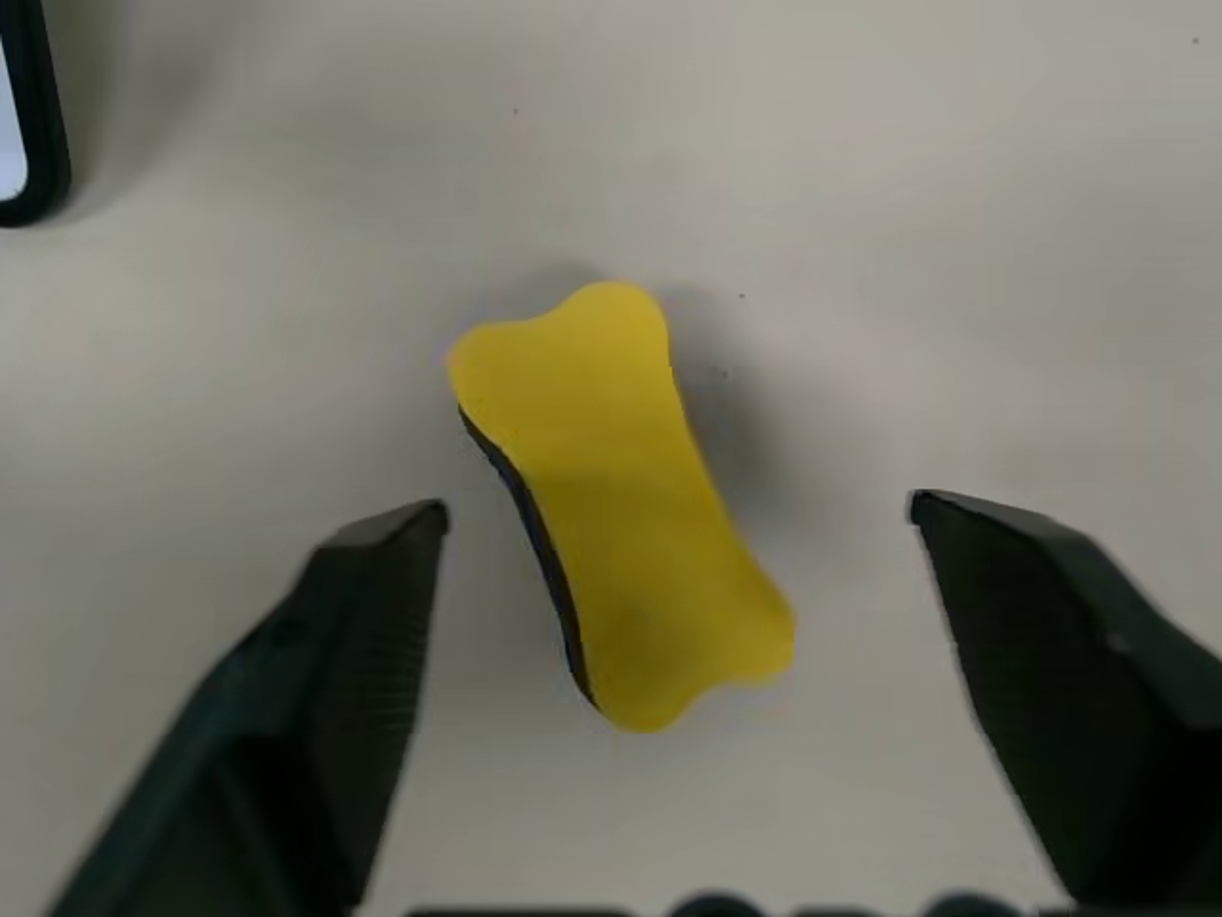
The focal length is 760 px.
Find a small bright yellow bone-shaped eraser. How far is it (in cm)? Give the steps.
Location: (615, 501)
Edge pixels: (540, 315), (704, 691)
Size in pixels = √((704 − 540)² + (691 − 315)²) = 410 px
Real size ≈ 6.8 cm
Depth = focal length × real size / size in pixels = 760 × 6.8 / 410 = 12.6 cm
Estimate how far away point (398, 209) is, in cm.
14.7
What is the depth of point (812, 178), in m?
0.158
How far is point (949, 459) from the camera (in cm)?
15.6
